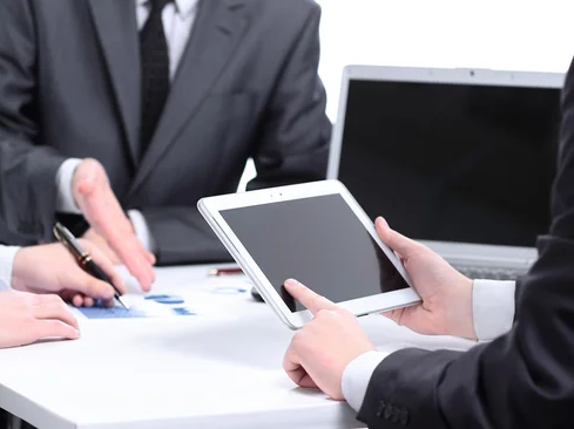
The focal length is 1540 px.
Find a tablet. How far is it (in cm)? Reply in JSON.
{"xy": [309, 249], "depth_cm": 162.1}
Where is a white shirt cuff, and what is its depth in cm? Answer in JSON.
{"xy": [493, 307], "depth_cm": 163.7}
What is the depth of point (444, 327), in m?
1.652
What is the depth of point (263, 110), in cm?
238.4
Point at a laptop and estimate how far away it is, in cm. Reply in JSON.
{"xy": [452, 159], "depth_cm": 204.0}
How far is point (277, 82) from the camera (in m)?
2.396
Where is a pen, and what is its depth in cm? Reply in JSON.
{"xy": [85, 259], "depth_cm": 184.0}
